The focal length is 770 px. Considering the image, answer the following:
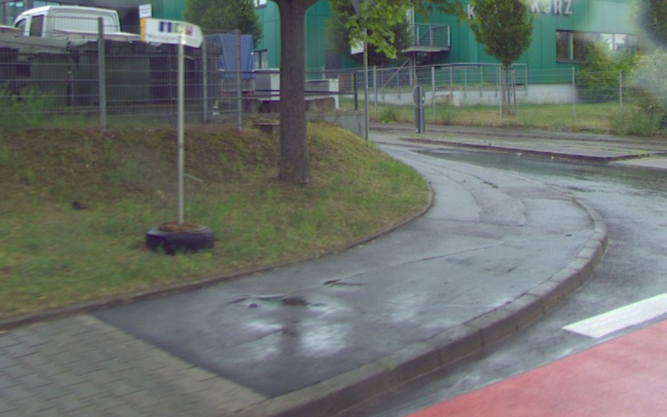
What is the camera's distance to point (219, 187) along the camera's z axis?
975cm

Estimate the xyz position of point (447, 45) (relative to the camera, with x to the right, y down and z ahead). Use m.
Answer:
(5.81, -8.02, 39.72)

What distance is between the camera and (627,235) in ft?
29.1

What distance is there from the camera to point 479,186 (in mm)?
11948

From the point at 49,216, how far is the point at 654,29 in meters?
28.0

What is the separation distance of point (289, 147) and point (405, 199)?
1.68 m

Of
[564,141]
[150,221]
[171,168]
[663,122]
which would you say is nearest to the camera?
[150,221]

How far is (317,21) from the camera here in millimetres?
41953

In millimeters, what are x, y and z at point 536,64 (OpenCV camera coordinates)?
(9321, -6447, 36608)

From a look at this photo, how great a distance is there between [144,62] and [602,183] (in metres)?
7.88

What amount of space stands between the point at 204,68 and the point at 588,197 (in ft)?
19.8

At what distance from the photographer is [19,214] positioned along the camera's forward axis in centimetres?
747

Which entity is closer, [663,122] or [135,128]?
[135,128]

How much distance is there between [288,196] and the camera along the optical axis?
9.54 meters

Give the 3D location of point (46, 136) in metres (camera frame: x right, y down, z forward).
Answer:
(-3.58, -0.84, 9.25)

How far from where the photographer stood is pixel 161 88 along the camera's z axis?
421 inches

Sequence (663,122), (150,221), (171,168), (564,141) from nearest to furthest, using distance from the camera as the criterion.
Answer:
(150,221), (171,168), (564,141), (663,122)

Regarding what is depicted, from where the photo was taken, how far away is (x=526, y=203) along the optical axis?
10.2 m

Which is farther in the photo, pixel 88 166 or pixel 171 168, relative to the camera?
pixel 171 168

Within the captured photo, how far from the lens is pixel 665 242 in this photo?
8.62 m

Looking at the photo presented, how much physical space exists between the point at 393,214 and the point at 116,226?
3126 mm

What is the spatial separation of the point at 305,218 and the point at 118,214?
77.4 inches
